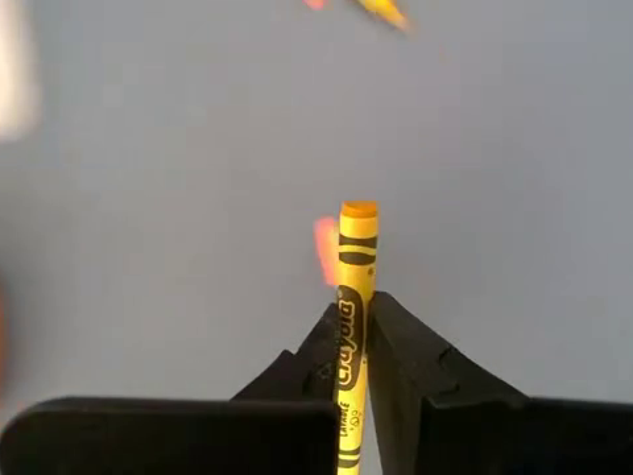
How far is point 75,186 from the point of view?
17.9cm

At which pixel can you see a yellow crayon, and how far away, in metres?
(354, 290), 0.098 metres

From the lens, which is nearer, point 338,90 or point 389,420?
point 389,420

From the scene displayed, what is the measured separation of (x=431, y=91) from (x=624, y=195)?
0.07 metres

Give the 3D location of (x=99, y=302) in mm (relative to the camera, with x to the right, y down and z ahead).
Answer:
(-97, 29, 185)

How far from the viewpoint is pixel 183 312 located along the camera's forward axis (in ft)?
0.59

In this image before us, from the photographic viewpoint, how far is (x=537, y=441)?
0.120 ft

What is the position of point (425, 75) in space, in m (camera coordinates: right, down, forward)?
(0.038, -0.056, 0.152)

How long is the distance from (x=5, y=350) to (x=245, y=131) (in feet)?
0.52

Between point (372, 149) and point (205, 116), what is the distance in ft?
0.22

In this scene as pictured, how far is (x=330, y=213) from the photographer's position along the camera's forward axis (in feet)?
0.54

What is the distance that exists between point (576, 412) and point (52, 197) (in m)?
0.20

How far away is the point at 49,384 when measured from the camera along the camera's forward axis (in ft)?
0.64

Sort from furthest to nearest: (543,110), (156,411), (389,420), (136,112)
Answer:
(136,112) → (543,110) → (389,420) → (156,411)

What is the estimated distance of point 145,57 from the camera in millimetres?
167

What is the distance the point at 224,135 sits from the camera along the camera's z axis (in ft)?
0.54

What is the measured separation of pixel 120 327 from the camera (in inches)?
7.28

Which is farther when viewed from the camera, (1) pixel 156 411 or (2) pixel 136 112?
(2) pixel 136 112
